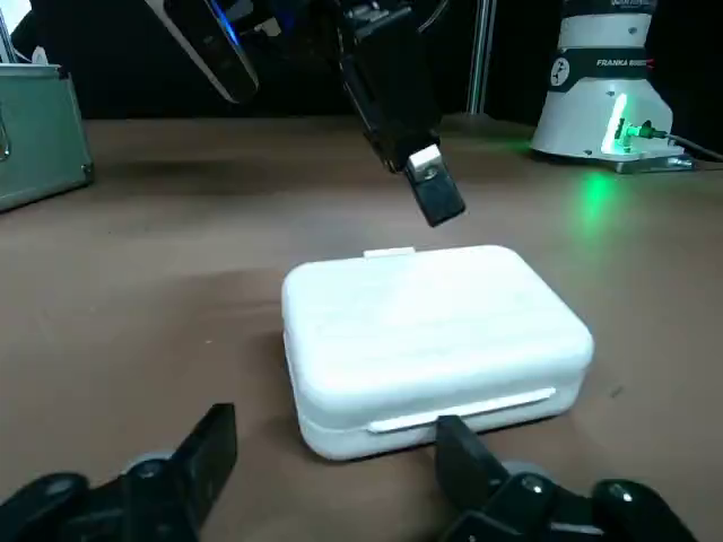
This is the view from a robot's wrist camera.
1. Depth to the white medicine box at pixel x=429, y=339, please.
Close to 0.148 meters.
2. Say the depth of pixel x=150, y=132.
Approximately 0.872 meters.
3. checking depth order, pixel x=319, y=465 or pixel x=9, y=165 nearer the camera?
Pixel x=319, y=465 is the nearer one.
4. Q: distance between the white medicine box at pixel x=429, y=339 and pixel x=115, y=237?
About 0.295 meters apart.
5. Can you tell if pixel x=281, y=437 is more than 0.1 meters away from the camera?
Yes
